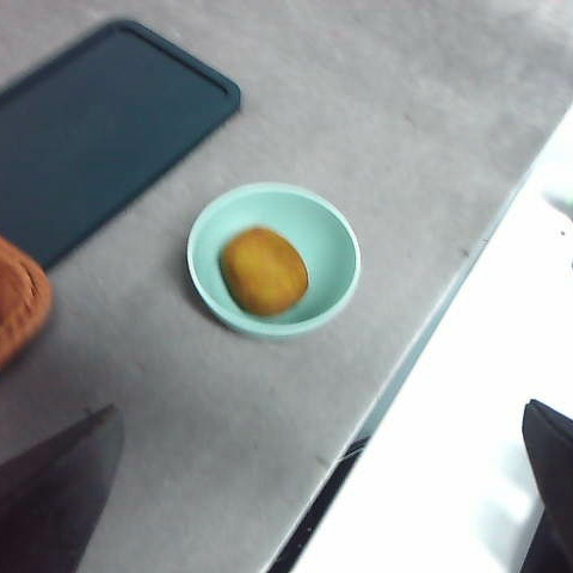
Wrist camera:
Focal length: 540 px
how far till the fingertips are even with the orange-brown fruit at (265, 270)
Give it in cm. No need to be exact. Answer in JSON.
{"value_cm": 26}
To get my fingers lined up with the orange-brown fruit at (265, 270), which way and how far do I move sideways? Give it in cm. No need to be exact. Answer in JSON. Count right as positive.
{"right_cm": -4}
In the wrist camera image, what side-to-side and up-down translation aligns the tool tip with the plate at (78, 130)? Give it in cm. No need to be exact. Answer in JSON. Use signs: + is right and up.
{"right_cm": -21, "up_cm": 3}
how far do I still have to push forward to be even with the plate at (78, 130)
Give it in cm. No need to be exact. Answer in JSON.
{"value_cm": 38}
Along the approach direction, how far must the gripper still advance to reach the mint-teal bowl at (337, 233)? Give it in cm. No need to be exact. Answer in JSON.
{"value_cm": 30}
